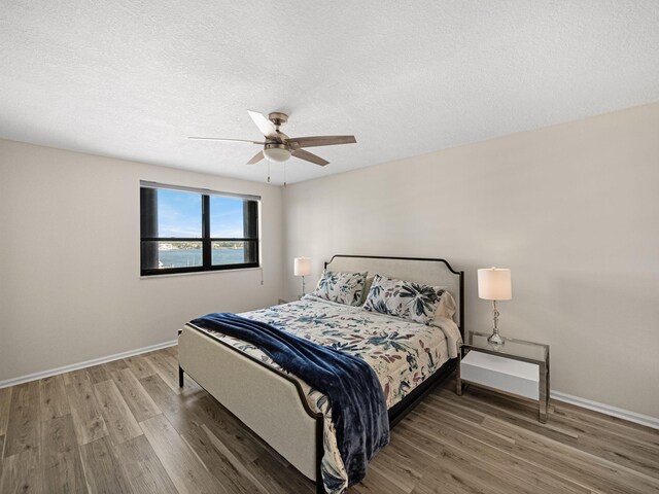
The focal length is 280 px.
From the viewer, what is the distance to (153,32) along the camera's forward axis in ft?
4.67

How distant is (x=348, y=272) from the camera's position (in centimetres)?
398

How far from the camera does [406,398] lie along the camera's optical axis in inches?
83.7

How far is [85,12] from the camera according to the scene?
1.30 m

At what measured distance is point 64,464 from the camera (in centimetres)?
180

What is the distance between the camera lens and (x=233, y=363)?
2020 millimetres

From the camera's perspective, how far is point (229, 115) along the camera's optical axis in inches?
91.3

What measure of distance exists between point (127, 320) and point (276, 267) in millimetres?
2326

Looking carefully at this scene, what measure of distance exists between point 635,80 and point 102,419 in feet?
15.1

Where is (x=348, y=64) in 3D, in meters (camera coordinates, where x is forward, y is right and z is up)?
(1.68, 0.11, 1.09)

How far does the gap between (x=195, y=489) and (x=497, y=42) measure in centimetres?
300

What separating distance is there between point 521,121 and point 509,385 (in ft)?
7.38

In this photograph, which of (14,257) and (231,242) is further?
(231,242)

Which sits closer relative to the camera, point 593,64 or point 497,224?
point 593,64

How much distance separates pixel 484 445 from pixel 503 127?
103 inches

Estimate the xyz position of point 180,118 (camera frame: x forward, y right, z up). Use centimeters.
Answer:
(237, -126, 108)

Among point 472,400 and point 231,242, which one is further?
point 231,242

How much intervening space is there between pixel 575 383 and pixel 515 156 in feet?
6.95

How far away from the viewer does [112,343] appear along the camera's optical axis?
3393 millimetres

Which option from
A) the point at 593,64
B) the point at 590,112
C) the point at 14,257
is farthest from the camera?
the point at 14,257

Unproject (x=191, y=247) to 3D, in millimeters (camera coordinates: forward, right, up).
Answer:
(4215, -2077, -8)

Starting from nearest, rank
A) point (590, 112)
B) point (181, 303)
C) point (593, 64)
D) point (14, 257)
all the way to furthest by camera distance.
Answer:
point (593, 64), point (590, 112), point (14, 257), point (181, 303)

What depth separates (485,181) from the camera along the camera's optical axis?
292 cm
